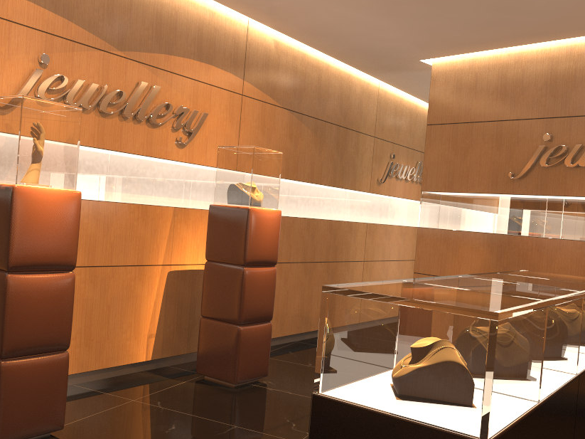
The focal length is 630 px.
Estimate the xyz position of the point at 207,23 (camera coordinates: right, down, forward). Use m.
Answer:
(-0.77, -1.78, 5.73)

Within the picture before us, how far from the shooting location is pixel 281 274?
6950 millimetres

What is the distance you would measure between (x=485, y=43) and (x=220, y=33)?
261cm

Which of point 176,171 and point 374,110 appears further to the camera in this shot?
point 374,110

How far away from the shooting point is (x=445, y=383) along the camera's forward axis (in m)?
1.90

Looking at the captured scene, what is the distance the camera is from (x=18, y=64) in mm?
4248

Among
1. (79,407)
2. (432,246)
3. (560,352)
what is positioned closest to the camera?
(560,352)

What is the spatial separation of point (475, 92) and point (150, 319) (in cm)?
408

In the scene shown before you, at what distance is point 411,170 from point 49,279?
6.75 meters

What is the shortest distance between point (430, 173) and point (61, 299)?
456cm

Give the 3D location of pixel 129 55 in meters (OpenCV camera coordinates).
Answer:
(-1.31, -1.31, 5.01)

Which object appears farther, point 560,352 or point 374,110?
point 374,110

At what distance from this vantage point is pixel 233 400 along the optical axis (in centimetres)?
482

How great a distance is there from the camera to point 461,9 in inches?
213

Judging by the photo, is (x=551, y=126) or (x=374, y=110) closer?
(x=551, y=126)

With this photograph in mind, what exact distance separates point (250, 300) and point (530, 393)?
3228 millimetres

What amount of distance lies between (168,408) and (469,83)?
180 inches

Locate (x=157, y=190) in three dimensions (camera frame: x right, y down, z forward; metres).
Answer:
(-1.16, -0.25, 5.37)

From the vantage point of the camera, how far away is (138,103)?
5.13 m

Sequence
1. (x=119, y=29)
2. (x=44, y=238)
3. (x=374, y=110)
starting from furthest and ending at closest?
(x=374, y=110), (x=119, y=29), (x=44, y=238)

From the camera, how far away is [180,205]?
5.61m

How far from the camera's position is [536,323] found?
7.15ft

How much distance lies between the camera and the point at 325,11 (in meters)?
5.69
